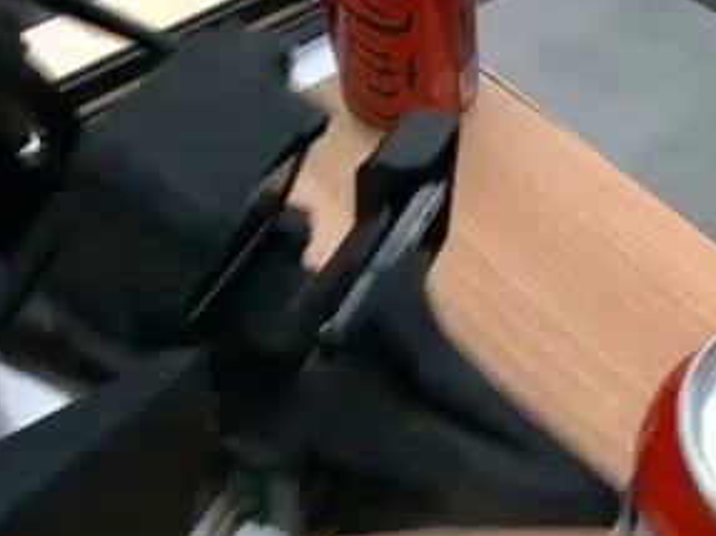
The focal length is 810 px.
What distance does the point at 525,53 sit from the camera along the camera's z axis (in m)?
1.863

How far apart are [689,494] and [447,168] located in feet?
0.415

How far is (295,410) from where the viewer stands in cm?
18.7

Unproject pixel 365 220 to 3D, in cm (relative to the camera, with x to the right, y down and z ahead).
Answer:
(0.3, -1.4, 23.1)

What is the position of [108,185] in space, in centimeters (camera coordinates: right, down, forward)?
(-4.6, -1.5, 15.5)

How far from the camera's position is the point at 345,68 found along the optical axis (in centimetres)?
35.6

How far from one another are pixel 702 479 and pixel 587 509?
52 millimetres

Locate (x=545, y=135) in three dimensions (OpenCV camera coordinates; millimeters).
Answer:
(86, -60, 364)

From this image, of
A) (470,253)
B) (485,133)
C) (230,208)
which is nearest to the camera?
(230,208)

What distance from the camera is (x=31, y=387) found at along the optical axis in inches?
19.18

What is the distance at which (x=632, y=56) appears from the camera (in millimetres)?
1798

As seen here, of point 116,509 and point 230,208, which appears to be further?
point 230,208

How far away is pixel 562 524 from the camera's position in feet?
0.632

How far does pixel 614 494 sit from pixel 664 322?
12.3 cm

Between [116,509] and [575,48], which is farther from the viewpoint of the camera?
[575,48]

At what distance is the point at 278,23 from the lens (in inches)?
26.66

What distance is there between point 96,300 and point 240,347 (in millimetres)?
34

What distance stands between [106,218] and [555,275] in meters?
0.202

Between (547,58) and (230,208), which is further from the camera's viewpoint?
(547,58)

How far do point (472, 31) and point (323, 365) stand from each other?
0.205 meters

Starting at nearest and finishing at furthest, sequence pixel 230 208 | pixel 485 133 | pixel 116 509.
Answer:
pixel 116 509 < pixel 230 208 < pixel 485 133

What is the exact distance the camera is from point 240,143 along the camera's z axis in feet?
0.534

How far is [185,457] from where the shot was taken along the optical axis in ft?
0.322
